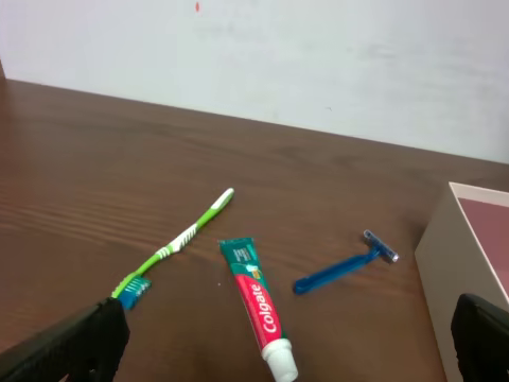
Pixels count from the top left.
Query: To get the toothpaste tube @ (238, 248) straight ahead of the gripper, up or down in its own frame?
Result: down
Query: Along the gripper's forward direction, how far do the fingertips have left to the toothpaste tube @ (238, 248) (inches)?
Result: 7.7 in
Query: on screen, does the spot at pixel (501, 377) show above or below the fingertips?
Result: below
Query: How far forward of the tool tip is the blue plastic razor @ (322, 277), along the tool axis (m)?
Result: 0.179 m
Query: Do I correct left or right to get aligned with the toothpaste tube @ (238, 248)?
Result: left
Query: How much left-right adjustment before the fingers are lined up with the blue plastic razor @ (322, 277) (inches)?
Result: right by 1.5 in
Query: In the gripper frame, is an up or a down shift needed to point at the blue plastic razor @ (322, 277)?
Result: down
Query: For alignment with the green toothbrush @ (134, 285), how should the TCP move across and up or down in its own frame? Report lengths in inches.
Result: left by 4.7 in, down by 4.7 in
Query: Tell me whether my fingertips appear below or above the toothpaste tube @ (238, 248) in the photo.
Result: below
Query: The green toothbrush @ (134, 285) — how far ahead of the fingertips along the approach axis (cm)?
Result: 14.4 cm
